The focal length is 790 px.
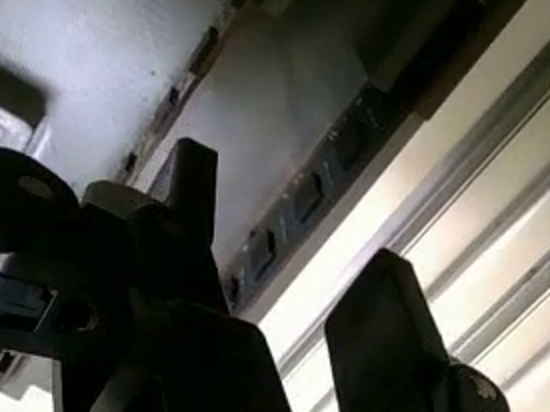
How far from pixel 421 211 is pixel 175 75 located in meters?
0.070

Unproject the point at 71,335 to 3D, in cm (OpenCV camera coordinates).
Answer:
(-2.7, 1.7, 10.2)

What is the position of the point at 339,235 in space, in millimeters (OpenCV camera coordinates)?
(16, 8, 199)

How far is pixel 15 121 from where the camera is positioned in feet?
0.548

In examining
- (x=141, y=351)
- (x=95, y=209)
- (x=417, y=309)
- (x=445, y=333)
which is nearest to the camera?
(x=141, y=351)

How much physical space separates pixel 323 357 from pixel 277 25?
94 mm

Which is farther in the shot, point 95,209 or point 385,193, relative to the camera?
point 385,193

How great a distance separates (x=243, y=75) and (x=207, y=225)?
0.196 feet

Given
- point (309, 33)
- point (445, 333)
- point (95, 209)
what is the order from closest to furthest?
point (95, 209) → point (309, 33) → point (445, 333)

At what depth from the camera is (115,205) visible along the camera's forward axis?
120 millimetres

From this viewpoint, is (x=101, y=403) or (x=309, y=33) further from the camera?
(x=309, y=33)

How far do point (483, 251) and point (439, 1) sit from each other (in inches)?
3.05

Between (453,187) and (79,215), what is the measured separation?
112 millimetres

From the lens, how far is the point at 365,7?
0.560 feet

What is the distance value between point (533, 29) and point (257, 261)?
8.0 cm

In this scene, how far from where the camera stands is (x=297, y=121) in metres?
0.181

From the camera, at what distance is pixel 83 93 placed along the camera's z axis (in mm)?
176

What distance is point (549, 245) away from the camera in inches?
8.04

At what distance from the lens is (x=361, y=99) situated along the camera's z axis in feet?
0.574

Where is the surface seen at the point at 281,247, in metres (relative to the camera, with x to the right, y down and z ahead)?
(0.001, 0.009, 0.178)

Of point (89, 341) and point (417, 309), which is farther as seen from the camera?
point (417, 309)

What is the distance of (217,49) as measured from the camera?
156 mm

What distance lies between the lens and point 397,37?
174 mm
